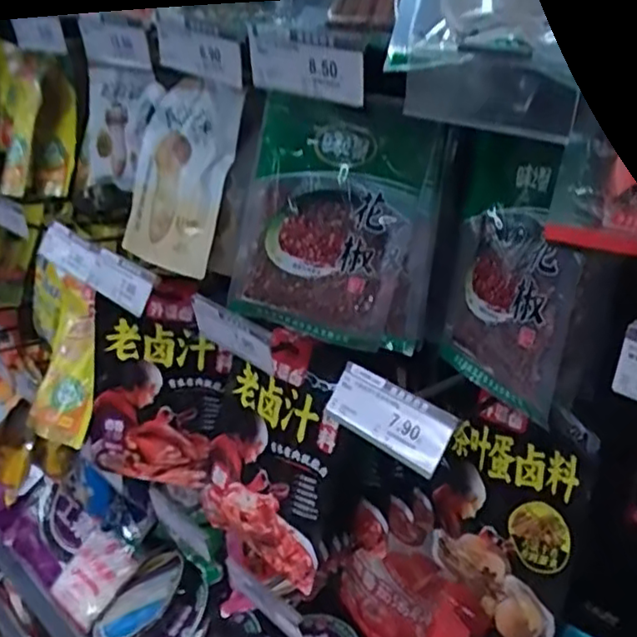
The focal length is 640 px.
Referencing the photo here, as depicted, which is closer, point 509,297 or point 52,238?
point 509,297

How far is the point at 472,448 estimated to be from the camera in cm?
59.1

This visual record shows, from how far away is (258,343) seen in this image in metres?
0.537

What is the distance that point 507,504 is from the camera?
22.53 inches

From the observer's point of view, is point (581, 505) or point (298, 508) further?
point (298, 508)

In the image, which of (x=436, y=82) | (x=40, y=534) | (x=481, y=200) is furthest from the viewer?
(x=40, y=534)

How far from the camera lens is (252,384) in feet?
2.189

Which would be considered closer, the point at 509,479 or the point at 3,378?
the point at 509,479

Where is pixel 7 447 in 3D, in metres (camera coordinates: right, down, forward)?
(-0.500, 0.207, 1.032)

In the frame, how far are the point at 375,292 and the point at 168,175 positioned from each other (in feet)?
0.886

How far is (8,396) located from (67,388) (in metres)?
0.297

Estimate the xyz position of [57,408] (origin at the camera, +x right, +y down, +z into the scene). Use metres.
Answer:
(-0.315, 0.108, 0.777)

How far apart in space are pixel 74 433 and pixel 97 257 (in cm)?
23.4

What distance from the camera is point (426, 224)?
19.50 inches

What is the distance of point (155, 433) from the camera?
2.397ft

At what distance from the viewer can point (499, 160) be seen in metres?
0.467

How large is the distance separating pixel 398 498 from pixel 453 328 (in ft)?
0.793

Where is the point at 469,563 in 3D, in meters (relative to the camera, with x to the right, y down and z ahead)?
(0.145, 0.234, 0.616)

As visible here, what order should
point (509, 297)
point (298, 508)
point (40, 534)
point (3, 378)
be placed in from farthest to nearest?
1. point (40, 534)
2. point (3, 378)
3. point (298, 508)
4. point (509, 297)

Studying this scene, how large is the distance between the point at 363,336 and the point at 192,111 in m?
0.284

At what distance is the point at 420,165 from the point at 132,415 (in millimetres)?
447

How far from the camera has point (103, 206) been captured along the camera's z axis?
89.7 cm

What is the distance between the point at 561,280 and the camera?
0.409m
